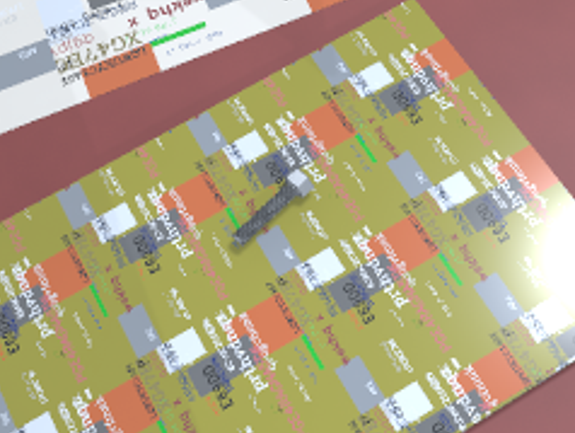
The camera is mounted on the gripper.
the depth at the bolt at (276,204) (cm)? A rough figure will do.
28

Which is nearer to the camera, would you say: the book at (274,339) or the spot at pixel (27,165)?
book at (274,339)

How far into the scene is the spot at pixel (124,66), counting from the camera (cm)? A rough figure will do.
33

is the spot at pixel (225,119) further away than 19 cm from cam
yes

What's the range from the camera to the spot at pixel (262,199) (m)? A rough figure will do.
0.29

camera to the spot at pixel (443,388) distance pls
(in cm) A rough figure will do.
26

